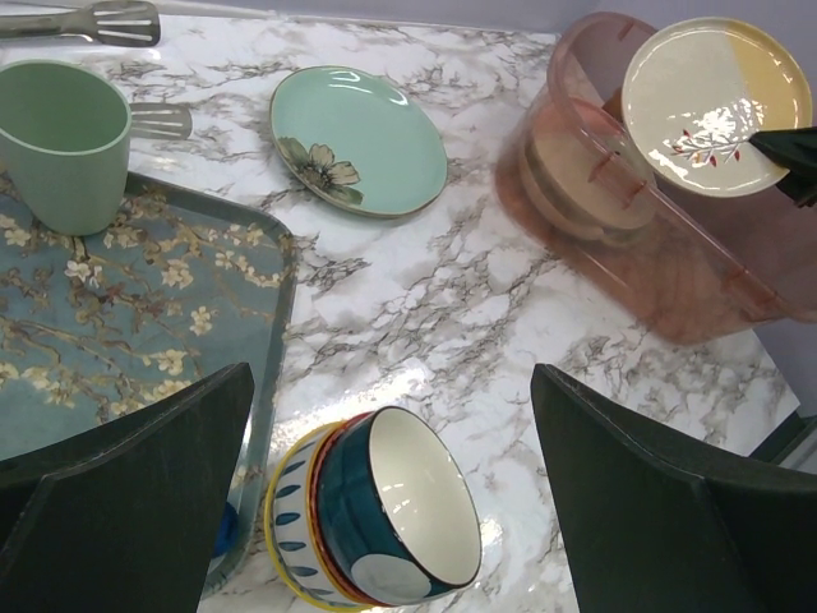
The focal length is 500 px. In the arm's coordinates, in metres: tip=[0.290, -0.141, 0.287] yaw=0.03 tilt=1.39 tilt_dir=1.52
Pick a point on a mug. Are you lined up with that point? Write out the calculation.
Mug: pixel (64, 118)
Going straight down, the gripper lands at: (265, 488)
Gap right in the image ≈ -0.174 m
Gap up in the image ≈ 0.230 m
Image right, in the arm's axes = (cos(yaw), sin(yaw)) = (cos(0.03), sin(0.03)) = (1.000, 0.030)
Image up, in the arm's axes = (-sin(yaw), cos(yaw)) = (-0.030, 1.000)
Move = gap right × image right + gap up × image up = -0.174 × (1.000, 0.030) + 0.230 × (-0.030, 1.000) = (-0.181, 0.225) m
Target = tip + move = (0.290, -0.141) + (-0.181, 0.225) = (0.109, 0.084) m
Length of the move = √((-0.181)² + 0.225²) = 0.289 m
Lined up (within 0.02 m)? 0.289 ≥ 0.02, so no
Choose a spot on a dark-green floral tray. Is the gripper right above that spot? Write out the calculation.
Dark-green floral tray: pixel (120, 316)
Going straight down, the gripper lands at: (265, 488)
Gap right in the image ≈ -0.116 m
Gap up in the image ≈ 0.122 m
Image right, in the arm's axes = (cos(yaw), sin(yaw)) = (cos(0.03), sin(0.03)) = (1.000, 0.030)
Image up, in the arm's axes = (-sin(yaw), cos(yaw)) = (-0.030, 1.000)
Move = gap right × image right + gap up × image up = -0.116 × (1.000, 0.030) + 0.122 × (-0.030, 1.000) = (-0.120, 0.119) m
Target = tip + move = (0.290, -0.141) + (-0.120, 0.119) = (0.170, -0.022) m
Length of the move = √((-0.120)² + 0.119²) = 0.169 m
Lined up (within 0.02 m)? 0.169 ≥ 0.02, so no
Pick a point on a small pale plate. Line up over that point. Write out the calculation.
Small pale plate: pixel (361, 146)
Going straight down, the gripper lands at: (265, 488)
Gap right in the image ≈ 0.061 m
Gap up in the image ≈ 0.367 m
Image right, in the arm's axes = (cos(yaw), sin(yaw)) = (cos(0.03), sin(0.03)) = (1.000, 0.030)
Image up, in the arm's axes = (-sin(yaw), cos(yaw)) = (-0.030, 1.000)
Move = gap right × image right + gap up × image up = 0.061 × (1.000, 0.030) + 0.367 × (-0.030, 1.000) = (0.050, 0.369) m
Target = tip + move = (0.290, -0.141) + (0.050, 0.369) = (0.340, 0.228) m
Length of the move = √(0.050² + 0.369²) = 0.372 m
Already lined up (within 0.02 m)? 0.372 ≥ 0.02, so no
